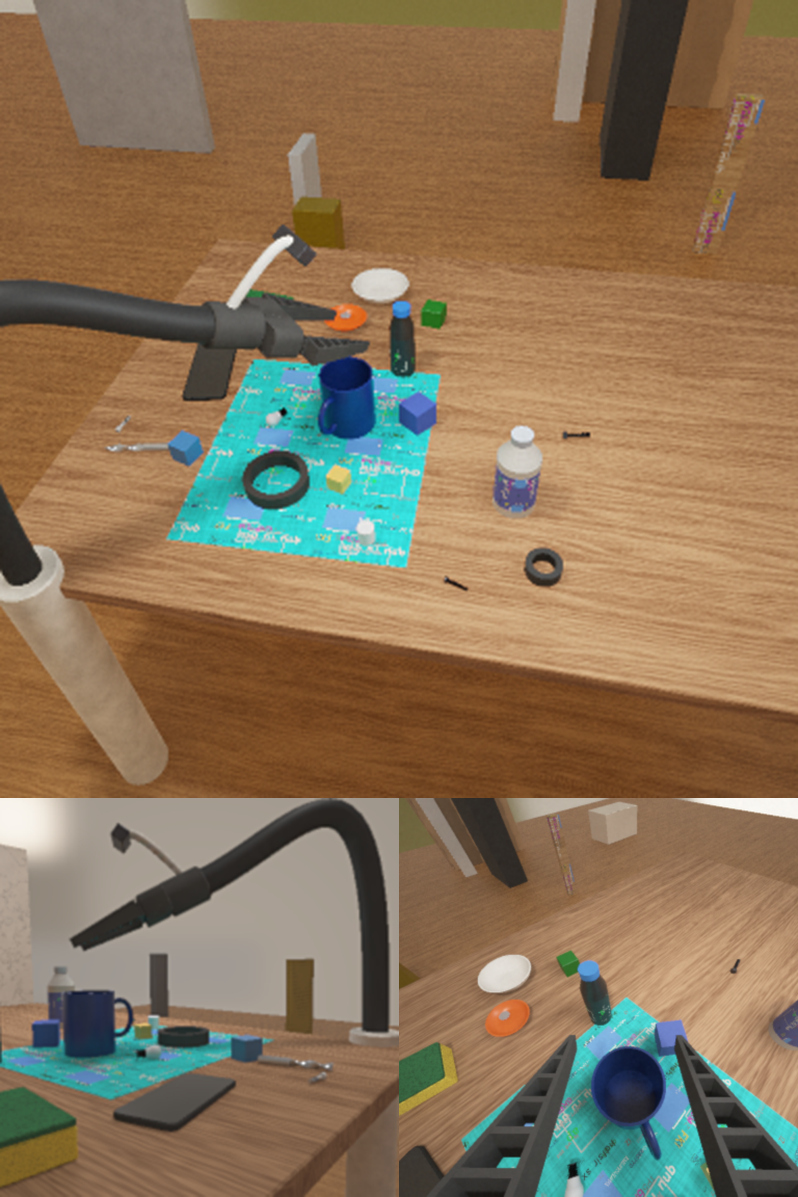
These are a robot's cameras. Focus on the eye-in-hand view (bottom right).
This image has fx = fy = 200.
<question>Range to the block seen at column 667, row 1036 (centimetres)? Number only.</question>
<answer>30.8</answer>
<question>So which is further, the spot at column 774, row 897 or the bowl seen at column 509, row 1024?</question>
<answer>spot at column 774, row 897</answer>
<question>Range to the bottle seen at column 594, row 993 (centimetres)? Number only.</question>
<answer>30.8</answer>
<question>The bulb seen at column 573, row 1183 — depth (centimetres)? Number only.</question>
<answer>24.8</answer>
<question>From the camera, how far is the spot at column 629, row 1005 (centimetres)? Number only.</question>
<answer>40.6</answer>
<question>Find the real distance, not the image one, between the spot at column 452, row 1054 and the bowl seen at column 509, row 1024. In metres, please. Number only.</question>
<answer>0.106</answer>
